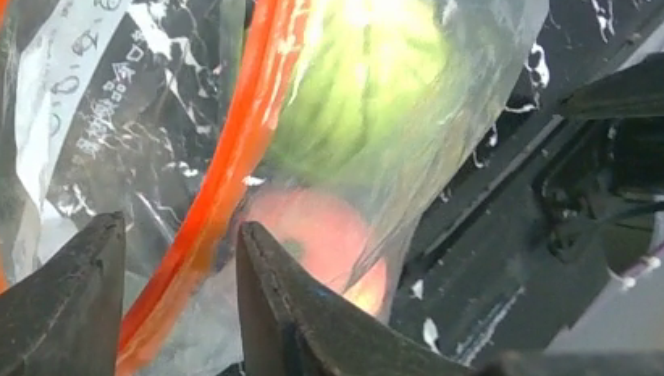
Q1. Tell me the distance from the viewpoint to the orange zip strip @ <277, 42>.
A1. 13.3 centimetres

Q2. How long would a straight line from the orange zip strip @ <277, 42> to the point at <126, 368> be?
A2. 7.7 centimetres

Q3. What depth would a depth sensor at the camera report for the point at <449, 231>?
A3. 45.8 centimetres

Q4. Which has more distance from the camera: the point at <54, 368> or the point at <638, 49>?
A4. the point at <638, 49>

Q5. depth from camera for the point at <650, 83>
A5. 30.0 centimetres

